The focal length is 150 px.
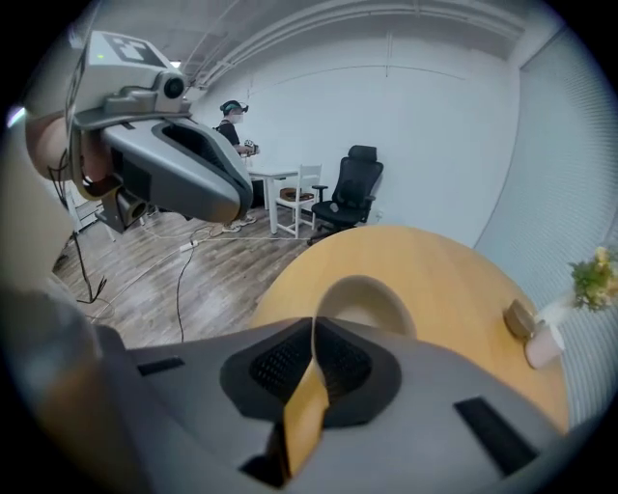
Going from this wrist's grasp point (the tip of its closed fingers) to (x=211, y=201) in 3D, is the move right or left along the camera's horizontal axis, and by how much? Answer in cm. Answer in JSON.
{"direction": "left", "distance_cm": 4.6}

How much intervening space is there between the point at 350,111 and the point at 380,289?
83.24 inches

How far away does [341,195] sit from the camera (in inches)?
68.87

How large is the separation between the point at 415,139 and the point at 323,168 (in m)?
1.20

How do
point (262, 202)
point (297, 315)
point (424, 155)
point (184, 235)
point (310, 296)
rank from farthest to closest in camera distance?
point (262, 202), point (184, 235), point (424, 155), point (310, 296), point (297, 315)

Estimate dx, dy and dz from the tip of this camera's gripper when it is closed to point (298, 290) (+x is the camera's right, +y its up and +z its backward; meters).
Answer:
(-0.023, -0.037, -0.170)

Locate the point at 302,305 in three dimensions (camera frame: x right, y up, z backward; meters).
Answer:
(-0.021, -0.109, -0.252)

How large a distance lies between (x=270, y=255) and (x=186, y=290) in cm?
89.2

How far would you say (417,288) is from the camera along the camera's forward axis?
297mm

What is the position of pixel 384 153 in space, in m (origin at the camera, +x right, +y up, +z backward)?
(0.808, 1.051, -1.417)

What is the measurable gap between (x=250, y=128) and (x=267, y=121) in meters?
0.54

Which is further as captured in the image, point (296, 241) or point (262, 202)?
point (262, 202)

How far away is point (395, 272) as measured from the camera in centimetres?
33.9

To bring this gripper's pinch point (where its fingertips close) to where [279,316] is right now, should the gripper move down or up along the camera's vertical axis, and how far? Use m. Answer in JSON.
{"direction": "down", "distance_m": 0.068}

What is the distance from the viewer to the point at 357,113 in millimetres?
1343

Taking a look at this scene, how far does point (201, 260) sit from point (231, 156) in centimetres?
173.1

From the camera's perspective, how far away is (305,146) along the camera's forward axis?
1.90 m

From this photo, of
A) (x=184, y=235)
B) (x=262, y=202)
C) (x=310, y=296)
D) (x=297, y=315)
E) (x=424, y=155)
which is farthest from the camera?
(x=262, y=202)

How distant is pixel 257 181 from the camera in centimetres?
246.2

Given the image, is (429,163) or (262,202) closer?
(429,163)

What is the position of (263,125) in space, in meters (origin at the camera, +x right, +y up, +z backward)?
(-0.928, 2.165, -2.120)

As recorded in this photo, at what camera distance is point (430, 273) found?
0.34m

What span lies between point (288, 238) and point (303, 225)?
42.2 cm

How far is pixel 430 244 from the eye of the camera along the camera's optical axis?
0.48 meters

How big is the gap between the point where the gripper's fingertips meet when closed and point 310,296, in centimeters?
16.8

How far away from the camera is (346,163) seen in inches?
63.90

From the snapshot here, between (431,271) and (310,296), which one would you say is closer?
(310,296)
